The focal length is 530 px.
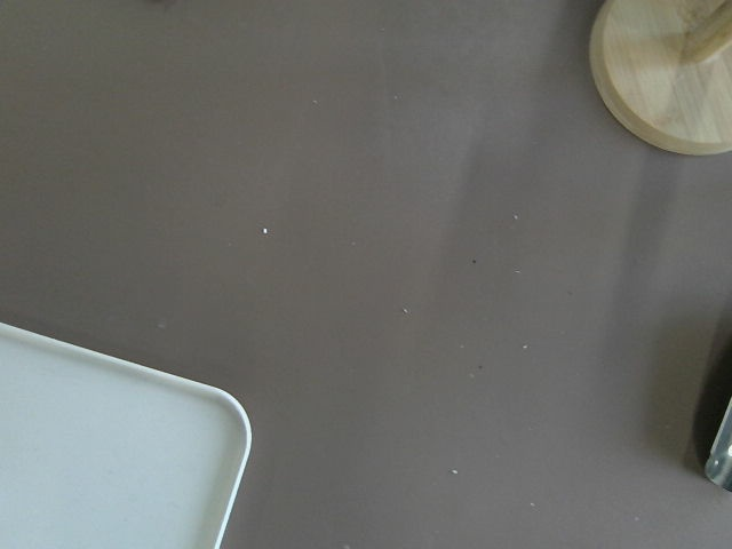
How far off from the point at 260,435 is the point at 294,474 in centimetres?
3.4

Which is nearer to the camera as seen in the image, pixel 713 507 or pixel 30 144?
pixel 713 507

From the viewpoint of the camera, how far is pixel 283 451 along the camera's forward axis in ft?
1.161

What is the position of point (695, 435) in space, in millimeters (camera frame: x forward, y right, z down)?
(356, 222, 110)

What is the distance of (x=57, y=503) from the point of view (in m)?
0.347

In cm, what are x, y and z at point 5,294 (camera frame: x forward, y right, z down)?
(36.7, -25.2, 1.5)

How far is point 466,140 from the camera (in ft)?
1.260

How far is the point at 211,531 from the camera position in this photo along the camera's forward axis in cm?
34.4

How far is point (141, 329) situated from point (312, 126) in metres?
0.188

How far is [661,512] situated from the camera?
34.9 centimetres

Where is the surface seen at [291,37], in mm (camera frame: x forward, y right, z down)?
(394, -57, -176)

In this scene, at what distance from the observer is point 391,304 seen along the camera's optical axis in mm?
368

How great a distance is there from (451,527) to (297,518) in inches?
3.97

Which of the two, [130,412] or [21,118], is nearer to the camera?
[130,412]

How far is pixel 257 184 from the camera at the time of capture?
0.379m

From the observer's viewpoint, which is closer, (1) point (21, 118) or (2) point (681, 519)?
(2) point (681, 519)

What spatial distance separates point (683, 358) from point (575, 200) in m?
0.131

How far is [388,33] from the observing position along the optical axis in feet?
1.296

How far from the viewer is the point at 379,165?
0.381 meters

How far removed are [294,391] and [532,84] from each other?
28.1cm

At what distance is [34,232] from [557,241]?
0.370m
